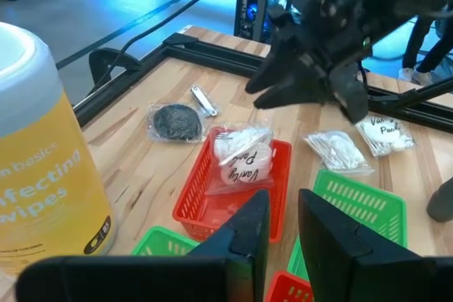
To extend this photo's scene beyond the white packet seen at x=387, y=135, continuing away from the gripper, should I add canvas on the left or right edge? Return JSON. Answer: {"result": "right"}
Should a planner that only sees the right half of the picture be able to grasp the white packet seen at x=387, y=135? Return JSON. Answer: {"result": "yes"}
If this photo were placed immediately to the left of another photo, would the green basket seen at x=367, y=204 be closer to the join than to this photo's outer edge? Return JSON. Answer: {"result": "yes"}
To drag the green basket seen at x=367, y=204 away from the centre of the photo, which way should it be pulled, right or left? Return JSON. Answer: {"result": "right"}
